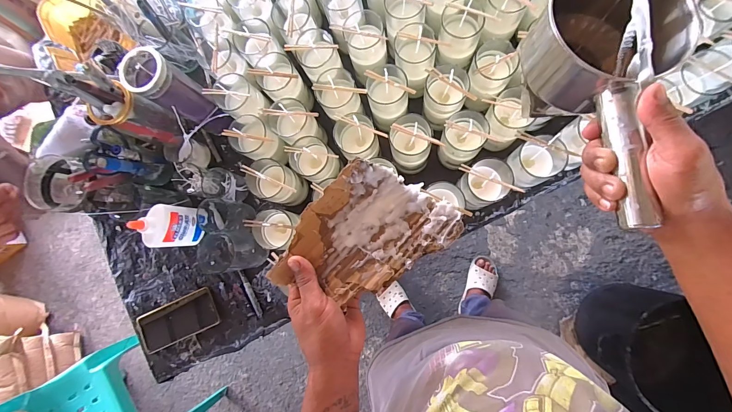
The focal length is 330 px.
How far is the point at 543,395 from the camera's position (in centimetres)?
30.2

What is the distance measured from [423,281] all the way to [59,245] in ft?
5.22

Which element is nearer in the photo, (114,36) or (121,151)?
(121,151)

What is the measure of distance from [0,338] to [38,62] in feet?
3.13

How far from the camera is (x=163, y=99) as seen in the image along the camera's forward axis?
0.54 m

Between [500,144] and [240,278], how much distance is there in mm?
545

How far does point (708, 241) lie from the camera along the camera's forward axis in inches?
10.25

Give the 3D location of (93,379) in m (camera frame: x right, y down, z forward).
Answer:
(-0.806, 0.514, 0.968)

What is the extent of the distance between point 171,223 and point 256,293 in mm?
198

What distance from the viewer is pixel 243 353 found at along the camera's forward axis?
128.0 centimetres

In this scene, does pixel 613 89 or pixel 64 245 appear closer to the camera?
pixel 613 89

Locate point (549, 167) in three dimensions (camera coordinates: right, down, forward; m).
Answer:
(0.289, -0.061, 0.516)

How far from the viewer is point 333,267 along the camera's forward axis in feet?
1.20

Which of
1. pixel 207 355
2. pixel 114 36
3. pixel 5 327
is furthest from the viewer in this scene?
pixel 5 327

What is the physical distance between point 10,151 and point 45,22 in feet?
1.14

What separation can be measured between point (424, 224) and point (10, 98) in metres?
1.12

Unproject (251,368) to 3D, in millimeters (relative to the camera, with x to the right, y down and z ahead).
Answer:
(-449, 635, 1279)

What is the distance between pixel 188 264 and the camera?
0.66 m

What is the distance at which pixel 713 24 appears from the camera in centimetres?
48.1

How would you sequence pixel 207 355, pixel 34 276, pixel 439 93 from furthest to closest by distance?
pixel 34 276 > pixel 207 355 > pixel 439 93

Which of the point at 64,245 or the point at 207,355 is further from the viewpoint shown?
the point at 64,245

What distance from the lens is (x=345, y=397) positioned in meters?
0.33

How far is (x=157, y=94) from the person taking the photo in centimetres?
51.3
